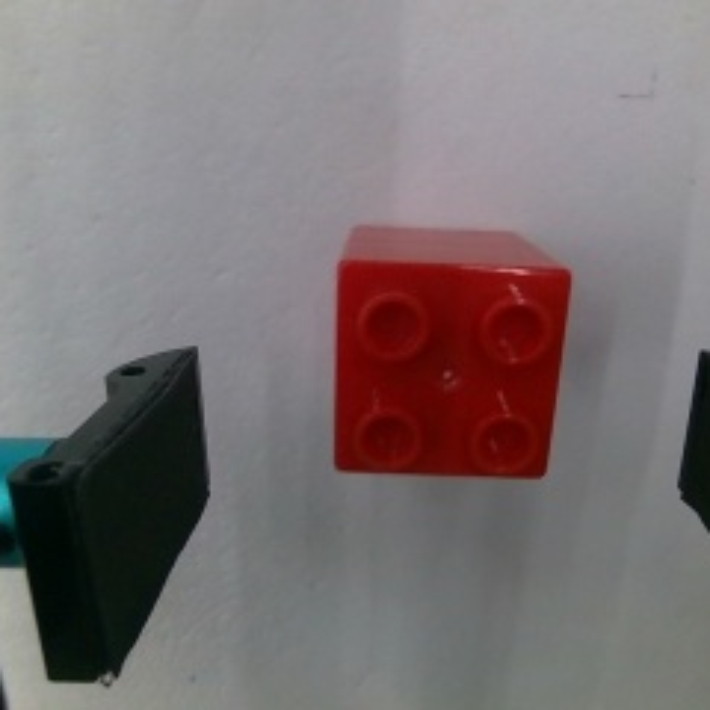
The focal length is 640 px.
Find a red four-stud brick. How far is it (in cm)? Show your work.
Position in the image: (451, 353)
Edges: (335, 347), (559, 357)
Size in the image = √((559 − 335)² + (357 − 347)²) = 224 px
Physical size ≈ 3.0 cm
Distance = focal length × physical size / size in the image = 640 × 3.0 / 224 = 8.6 cm
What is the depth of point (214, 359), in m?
0.14
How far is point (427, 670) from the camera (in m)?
0.16
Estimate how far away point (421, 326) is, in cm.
8.3
